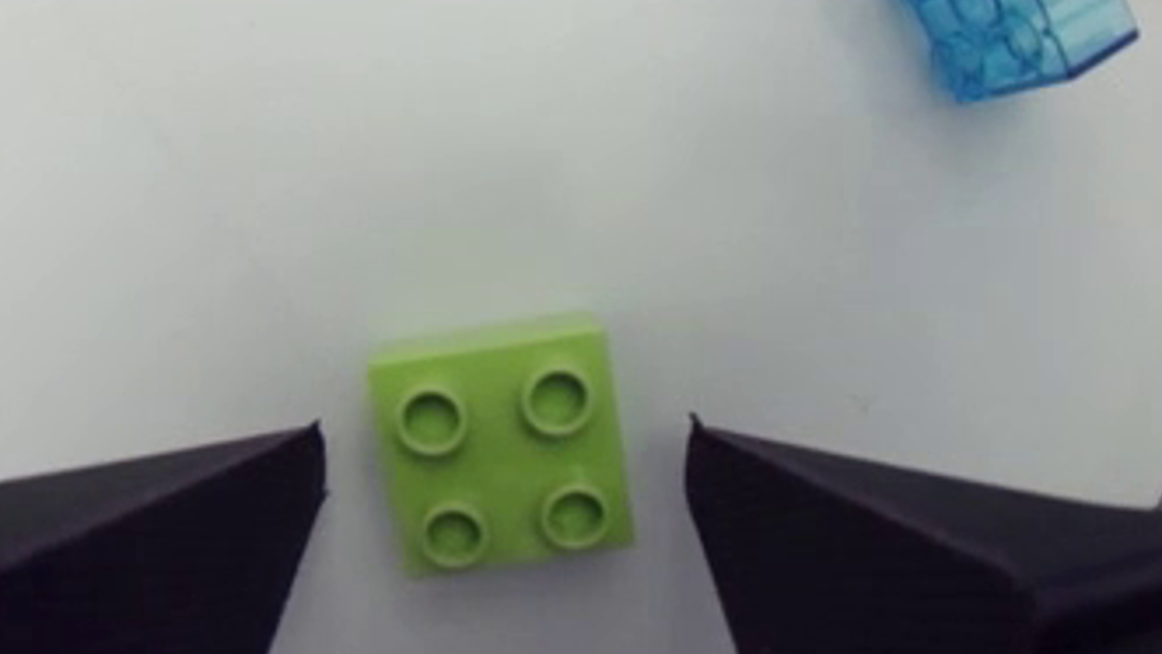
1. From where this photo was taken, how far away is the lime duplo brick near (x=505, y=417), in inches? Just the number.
4.0
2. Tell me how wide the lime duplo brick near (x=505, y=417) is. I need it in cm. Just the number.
3.2
